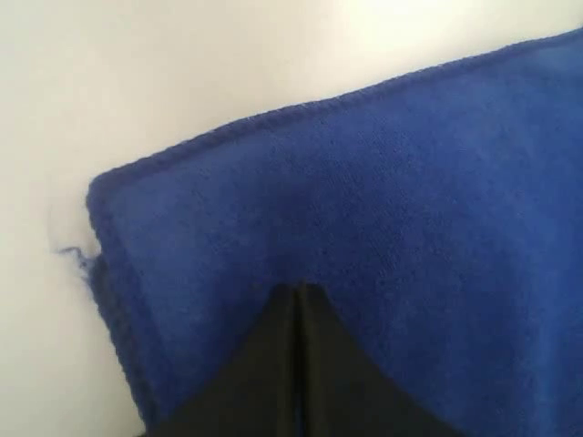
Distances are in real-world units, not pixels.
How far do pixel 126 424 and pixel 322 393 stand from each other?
0.07 m

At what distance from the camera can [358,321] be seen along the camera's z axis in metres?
0.13

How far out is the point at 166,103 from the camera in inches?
5.81

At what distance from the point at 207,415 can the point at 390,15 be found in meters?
0.17

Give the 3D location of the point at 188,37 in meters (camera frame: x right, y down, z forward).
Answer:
(-0.036, -0.056, 0.158)

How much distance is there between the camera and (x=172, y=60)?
15.4cm

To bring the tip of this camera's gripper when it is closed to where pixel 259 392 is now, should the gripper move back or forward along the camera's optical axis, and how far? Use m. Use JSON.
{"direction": "back", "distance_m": 0.049}

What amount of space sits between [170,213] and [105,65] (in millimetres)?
60

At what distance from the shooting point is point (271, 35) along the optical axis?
0.17 metres

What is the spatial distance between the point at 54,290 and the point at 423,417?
0.328 ft

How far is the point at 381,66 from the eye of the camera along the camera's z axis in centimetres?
17.4

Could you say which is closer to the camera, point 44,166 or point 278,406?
point 278,406

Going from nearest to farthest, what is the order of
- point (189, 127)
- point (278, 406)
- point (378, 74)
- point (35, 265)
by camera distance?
1. point (278, 406)
2. point (35, 265)
3. point (189, 127)
4. point (378, 74)

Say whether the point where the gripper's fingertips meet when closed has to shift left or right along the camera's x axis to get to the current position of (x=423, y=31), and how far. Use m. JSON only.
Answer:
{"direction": "right", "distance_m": 0.053}

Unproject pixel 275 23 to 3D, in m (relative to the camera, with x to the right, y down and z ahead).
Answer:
(-0.005, -0.066, 0.169)

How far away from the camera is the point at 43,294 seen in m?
0.12

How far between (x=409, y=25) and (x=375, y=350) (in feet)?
0.42

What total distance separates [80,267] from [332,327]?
0.07 metres

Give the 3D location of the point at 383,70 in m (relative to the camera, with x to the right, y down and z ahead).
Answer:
(0.036, -0.049, 0.174)

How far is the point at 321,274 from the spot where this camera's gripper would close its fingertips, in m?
0.02

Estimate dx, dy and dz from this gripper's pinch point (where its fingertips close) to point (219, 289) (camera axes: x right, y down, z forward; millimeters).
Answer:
(-21, -7, 1)

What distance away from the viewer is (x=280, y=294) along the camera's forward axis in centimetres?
10.8

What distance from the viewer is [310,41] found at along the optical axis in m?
0.17

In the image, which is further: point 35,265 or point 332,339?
point 35,265

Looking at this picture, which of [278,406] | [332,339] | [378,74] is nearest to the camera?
[278,406]

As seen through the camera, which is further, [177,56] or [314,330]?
[177,56]

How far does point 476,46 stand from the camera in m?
0.19
